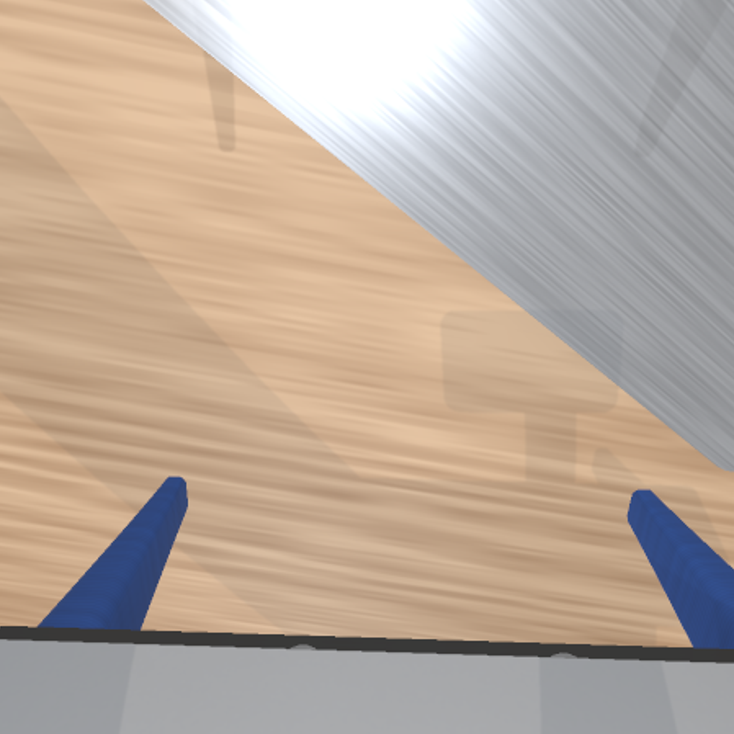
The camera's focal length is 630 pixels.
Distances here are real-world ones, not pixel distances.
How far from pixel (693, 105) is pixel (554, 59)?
3.8 cm.
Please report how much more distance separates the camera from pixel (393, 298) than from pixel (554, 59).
2.8 cm.
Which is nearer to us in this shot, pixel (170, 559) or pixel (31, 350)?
Pixel (31, 350).
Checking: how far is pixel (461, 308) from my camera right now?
18.3 cm.
